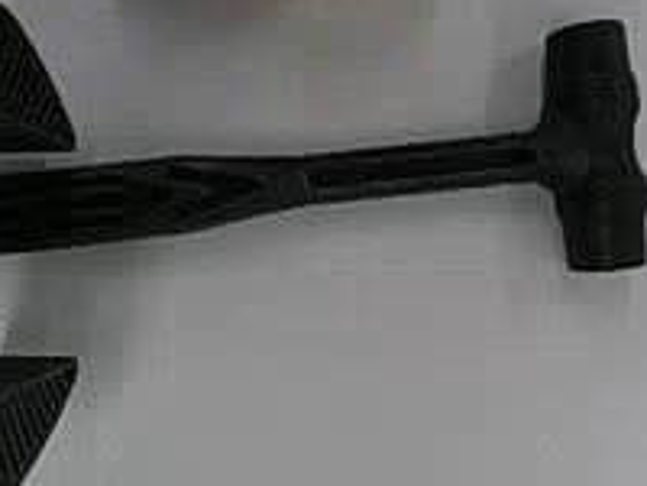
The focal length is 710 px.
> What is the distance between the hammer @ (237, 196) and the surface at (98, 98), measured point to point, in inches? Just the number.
2.0
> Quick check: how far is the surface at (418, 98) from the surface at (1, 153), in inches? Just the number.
4.7
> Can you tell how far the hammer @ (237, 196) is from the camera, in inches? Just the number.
7.3
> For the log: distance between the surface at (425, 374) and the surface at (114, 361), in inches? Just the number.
3.6
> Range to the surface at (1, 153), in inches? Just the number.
7.6
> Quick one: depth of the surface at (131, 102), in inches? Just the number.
7.7
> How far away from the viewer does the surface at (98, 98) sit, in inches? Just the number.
7.7
